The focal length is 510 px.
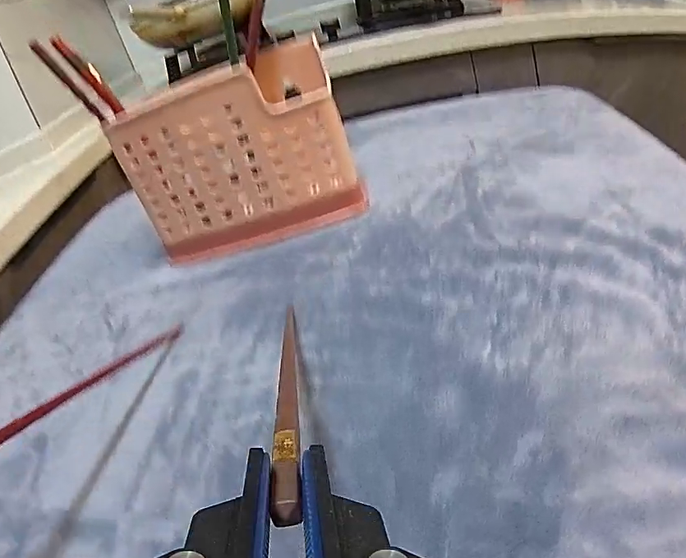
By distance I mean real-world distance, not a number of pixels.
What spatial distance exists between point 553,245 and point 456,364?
4.70 inches

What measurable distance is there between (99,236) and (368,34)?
622 mm

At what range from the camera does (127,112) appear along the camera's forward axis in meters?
0.362

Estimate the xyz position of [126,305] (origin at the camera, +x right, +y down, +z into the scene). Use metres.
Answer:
(-0.184, 0.020, 0.407)

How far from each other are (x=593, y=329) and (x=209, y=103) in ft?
0.989

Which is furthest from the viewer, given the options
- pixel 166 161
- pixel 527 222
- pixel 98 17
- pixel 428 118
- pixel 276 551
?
pixel 98 17

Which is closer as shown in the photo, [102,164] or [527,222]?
[527,222]

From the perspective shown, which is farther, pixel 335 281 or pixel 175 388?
pixel 335 281

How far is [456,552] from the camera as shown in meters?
0.171

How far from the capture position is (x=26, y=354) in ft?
1.291

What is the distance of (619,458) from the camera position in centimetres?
18.1

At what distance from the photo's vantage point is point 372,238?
0.378 metres

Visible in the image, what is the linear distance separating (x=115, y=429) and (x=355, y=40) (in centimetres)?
80.8

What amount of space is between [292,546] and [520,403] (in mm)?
121

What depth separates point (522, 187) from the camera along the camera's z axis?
384 millimetres

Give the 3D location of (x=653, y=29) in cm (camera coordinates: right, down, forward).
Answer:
(59.8, -48.8, 75.3)

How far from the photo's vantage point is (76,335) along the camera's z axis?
39.1 centimetres

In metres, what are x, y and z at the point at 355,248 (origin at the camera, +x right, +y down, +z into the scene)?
(0.009, -0.022, 0.374)

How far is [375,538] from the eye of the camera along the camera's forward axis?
8.2 cm

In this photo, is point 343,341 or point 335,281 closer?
point 343,341

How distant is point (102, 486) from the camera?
0.245m

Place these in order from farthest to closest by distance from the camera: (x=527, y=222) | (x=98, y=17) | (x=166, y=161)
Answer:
1. (x=98, y=17)
2. (x=166, y=161)
3. (x=527, y=222)

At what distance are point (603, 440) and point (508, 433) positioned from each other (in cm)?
4.4
